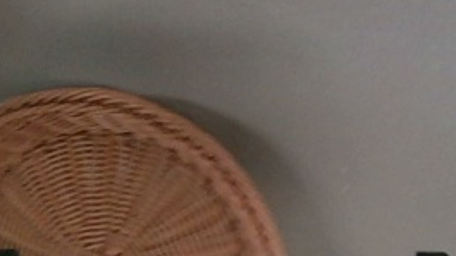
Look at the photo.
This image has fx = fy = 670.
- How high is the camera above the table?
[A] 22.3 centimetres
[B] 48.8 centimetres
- [B]
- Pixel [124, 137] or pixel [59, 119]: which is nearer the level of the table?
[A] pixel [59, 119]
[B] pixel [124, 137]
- [B]
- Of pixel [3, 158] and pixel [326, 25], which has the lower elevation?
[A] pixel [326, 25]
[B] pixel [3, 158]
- [A]
